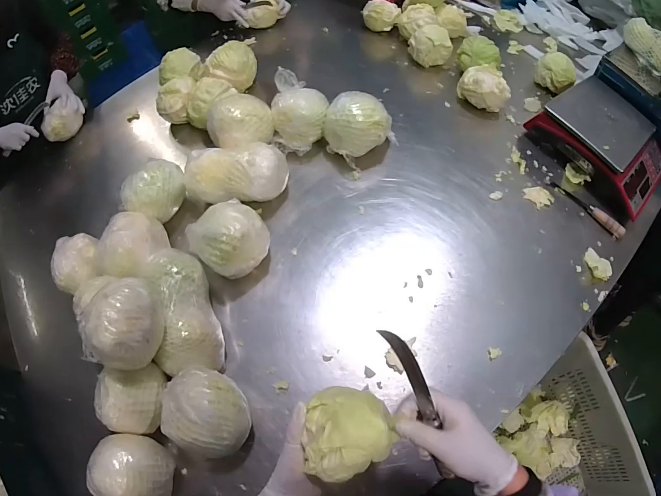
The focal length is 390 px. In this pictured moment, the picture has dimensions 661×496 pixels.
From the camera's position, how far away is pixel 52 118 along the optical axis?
0.82 metres

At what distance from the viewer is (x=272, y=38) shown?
107.2cm

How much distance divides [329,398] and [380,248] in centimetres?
33.8

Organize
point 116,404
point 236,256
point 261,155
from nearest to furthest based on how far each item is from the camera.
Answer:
point 116,404 → point 236,256 → point 261,155

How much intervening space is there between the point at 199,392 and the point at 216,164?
40.8 cm

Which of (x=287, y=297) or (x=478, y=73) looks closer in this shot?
(x=287, y=297)

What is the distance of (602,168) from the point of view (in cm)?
64.8

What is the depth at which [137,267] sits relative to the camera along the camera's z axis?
23.56 inches

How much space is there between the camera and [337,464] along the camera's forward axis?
0.35m

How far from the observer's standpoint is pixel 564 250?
2.101ft

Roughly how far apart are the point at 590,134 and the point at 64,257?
3.500ft

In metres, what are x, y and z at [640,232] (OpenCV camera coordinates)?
(0.691, -0.054, 0.653)

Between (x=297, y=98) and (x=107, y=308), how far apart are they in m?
0.51

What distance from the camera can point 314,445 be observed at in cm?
36.4

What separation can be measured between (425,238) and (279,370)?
1.121ft

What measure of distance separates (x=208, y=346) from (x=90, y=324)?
184mm

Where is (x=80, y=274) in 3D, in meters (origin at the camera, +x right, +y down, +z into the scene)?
(-0.458, 0.038, 0.595)

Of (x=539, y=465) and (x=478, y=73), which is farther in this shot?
(x=539, y=465)

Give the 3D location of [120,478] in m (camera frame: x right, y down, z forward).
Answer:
(-0.292, 0.307, 0.397)

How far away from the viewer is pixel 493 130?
2.607ft

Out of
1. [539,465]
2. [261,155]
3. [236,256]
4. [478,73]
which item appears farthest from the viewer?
[539,465]

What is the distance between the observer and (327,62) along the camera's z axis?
115.6 cm

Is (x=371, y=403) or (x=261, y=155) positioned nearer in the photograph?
(x=371, y=403)
